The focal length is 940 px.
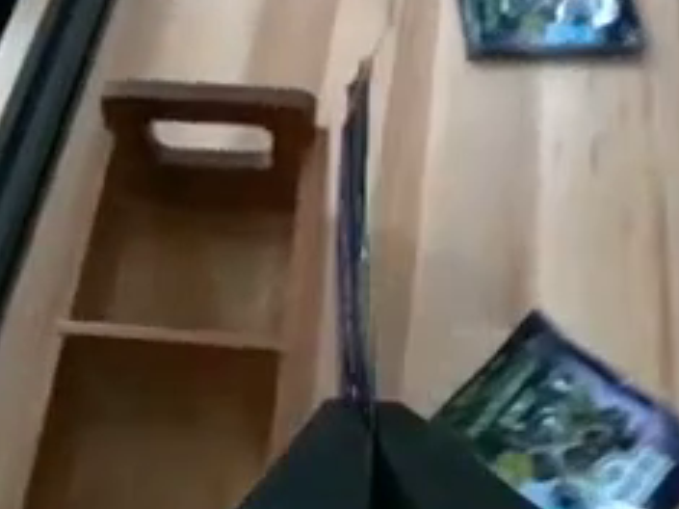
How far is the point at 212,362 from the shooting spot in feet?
0.90

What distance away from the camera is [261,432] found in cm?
29.1

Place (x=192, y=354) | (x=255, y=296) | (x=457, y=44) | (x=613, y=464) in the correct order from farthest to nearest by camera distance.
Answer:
(x=457, y=44), (x=255, y=296), (x=613, y=464), (x=192, y=354)

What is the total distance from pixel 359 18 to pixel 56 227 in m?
0.16

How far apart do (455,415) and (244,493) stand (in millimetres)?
72

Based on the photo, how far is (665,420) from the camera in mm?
301

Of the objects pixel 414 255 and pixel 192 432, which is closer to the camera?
pixel 192 432

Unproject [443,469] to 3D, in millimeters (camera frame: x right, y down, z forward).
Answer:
(9, 20, 85)

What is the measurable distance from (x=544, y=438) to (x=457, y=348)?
0.139 feet

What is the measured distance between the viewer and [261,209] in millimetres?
335

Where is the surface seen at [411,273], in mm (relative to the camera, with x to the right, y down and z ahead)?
(25, 7, 336)

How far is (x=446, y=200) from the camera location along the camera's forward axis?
353 mm

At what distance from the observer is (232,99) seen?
294 millimetres

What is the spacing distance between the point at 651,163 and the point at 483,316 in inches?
3.83

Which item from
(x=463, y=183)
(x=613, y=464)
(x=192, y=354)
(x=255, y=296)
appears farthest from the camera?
(x=463, y=183)

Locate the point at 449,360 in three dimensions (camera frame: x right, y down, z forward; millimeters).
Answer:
(36, 36, 317)

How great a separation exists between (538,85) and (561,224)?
0.07 metres

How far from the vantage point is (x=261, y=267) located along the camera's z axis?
0.33m

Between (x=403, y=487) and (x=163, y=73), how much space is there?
0.33m

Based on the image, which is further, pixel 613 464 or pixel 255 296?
pixel 255 296

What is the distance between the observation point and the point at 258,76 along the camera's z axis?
0.39 meters

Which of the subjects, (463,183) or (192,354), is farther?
(463,183)

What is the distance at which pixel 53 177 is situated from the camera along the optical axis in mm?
347
